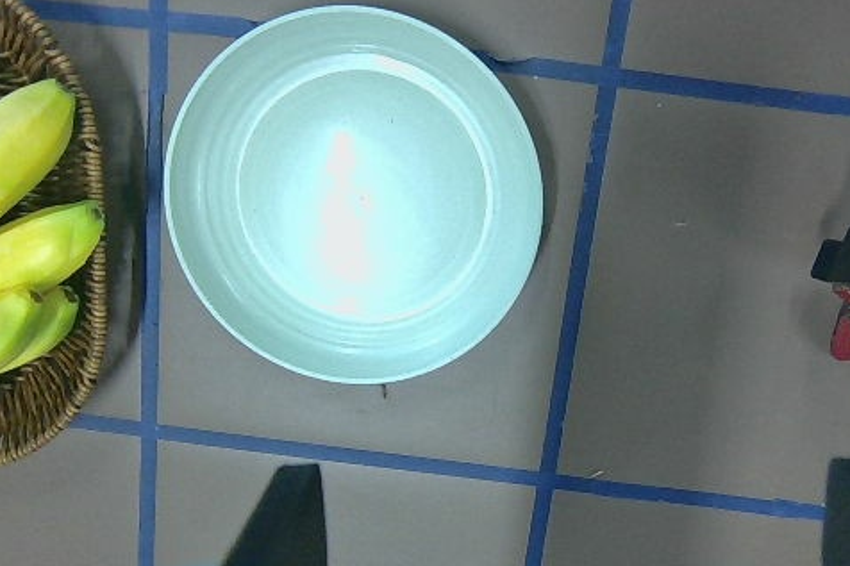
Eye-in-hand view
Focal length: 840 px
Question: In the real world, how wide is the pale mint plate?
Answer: 195mm

